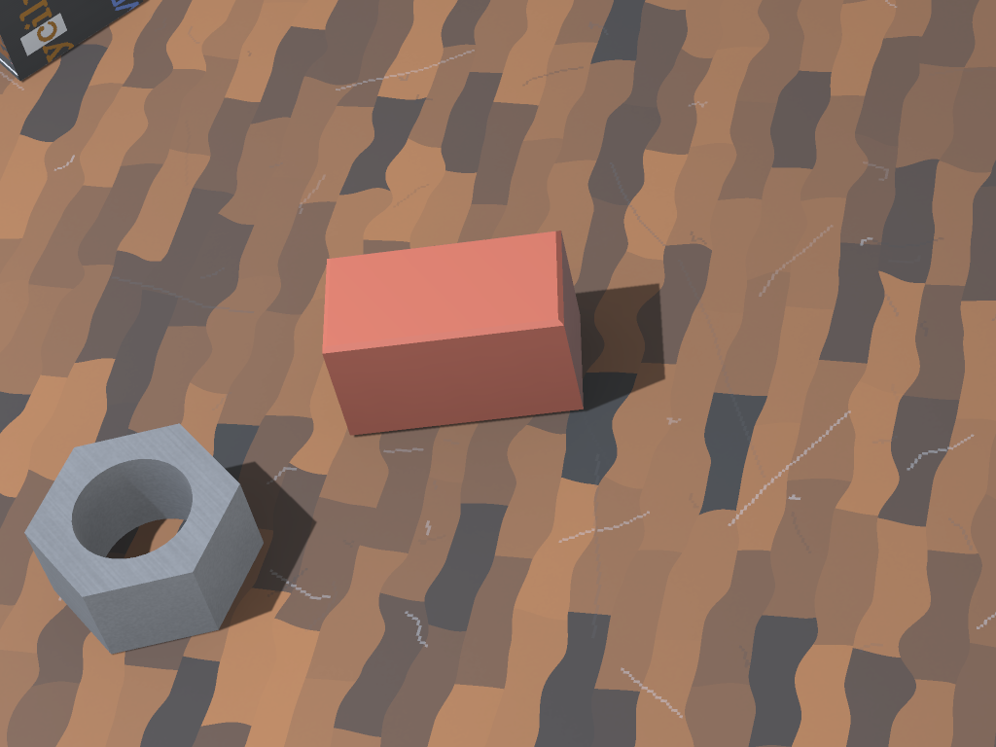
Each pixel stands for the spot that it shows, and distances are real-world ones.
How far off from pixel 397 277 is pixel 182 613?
82mm

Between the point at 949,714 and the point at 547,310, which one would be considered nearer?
the point at 949,714

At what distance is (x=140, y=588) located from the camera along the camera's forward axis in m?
0.51

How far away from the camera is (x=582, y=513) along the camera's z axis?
0.53 meters

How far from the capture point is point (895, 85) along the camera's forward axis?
593mm

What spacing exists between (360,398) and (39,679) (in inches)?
3.40

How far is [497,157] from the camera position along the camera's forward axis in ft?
1.97

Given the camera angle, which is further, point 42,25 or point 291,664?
point 42,25

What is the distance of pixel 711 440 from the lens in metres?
0.54

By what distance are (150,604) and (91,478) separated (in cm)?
3.1

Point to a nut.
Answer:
(131,499)

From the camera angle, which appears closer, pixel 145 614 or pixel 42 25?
pixel 145 614

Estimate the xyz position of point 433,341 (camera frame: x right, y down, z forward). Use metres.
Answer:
(-0.013, -0.006, 0.530)

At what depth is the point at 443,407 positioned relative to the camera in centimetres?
54.5

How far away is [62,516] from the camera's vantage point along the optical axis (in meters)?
0.53

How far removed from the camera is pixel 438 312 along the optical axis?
53.3cm

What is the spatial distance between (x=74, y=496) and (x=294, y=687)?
2.36 inches

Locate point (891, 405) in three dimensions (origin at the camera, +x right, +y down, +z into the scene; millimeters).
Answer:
(80, 6, 535)
